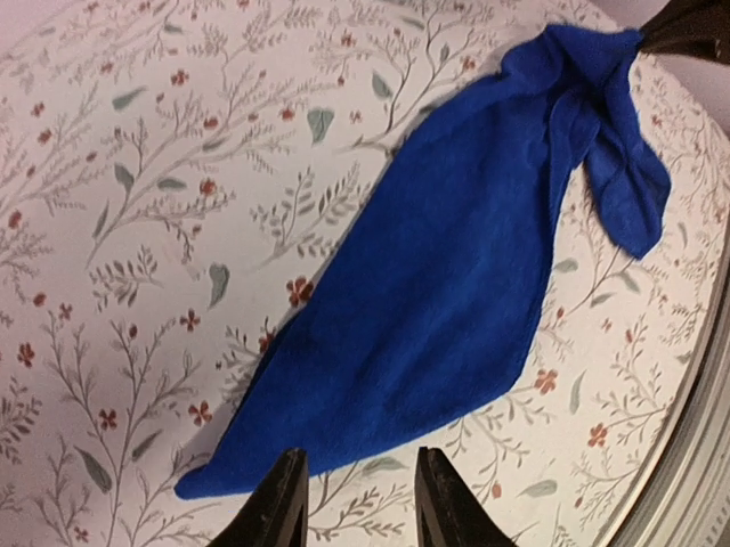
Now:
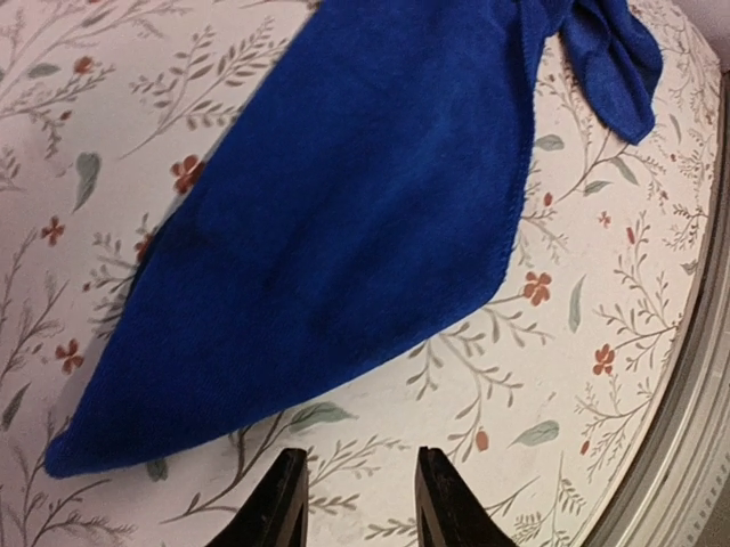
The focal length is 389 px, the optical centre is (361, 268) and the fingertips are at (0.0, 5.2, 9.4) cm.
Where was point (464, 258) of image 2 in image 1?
[491, 361]
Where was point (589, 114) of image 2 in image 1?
[602, 236]
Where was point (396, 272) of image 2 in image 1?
[444, 371]
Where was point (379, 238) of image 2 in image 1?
[433, 348]
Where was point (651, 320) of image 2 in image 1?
[643, 404]
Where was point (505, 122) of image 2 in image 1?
[531, 254]
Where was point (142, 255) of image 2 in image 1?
[264, 348]
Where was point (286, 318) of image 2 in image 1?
[370, 400]
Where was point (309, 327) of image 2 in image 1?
[384, 407]
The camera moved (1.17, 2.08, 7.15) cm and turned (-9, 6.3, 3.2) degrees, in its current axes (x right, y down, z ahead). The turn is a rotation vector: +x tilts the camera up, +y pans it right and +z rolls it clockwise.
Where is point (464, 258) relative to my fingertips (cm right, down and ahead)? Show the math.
In image 1: (491, 361)
Lens distortion: too large to triangulate
Depth by eye: about 16.0 cm
Right of the camera = (x - centre x) * depth / focal length = (464 - 361) * 16.0 / 389 = 4.2 cm
Down from the camera = (y - centre y) * depth / focal length = (258 - 268) * 16.0 / 389 = -0.4 cm
Offset = (right, down, depth) - fingertips = (4.2, -0.4, 16.0) - (0.0, 5.2, 9.4) = (4.2, -5.6, 6.6) cm
Is that point where the fingertips would close? no
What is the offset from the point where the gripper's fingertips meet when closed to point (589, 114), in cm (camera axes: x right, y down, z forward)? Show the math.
In image 1: (602, 236)
Lens distortion: too large to triangulate
Depth by eye: about 20.6 cm
Right of the camera: about 14.5 cm
Down from the camera: about -9.8 cm
Offset = (right, down, depth) - fingertips = (14.5, -9.8, 20.6) - (0.0, 5.2, 9.4) = (14.5, -15.0, 11.2) cm
Is that point where the fingertips would close? no
